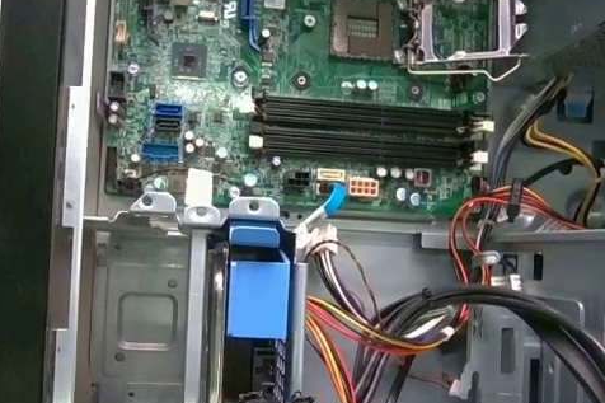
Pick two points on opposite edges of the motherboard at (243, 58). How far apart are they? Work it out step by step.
Actual size ≈ 22.8 cm
Edges: (112, 52), (477, 71)
Apparent size = sqrt((477 - 112)^2 + (71 - 52)^2) = 365 px
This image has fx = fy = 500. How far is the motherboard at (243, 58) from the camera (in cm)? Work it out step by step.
Distance = focal length * actual size / apparent size = 500 * 22.8 / 365 = 31.2 cm
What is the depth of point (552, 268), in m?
0.26
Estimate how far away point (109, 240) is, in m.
0.32
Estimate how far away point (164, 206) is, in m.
0.17
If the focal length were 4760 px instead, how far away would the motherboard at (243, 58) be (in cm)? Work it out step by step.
Distance = focal length * actual size / apparent size = 4760 * 22.8 / 365 = 297.3 cm
